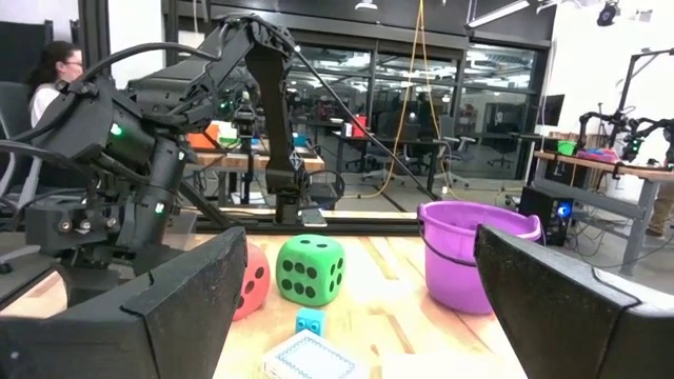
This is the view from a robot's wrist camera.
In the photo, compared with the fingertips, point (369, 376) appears lower.
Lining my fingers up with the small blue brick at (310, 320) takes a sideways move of 40 mm to the left.
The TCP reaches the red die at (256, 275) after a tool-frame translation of 113 mm to the left, 209 mm down and 280 mm forward.
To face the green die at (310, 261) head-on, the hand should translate 44 mm to the left and 202 mm down.
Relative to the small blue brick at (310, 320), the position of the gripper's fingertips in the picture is higher.
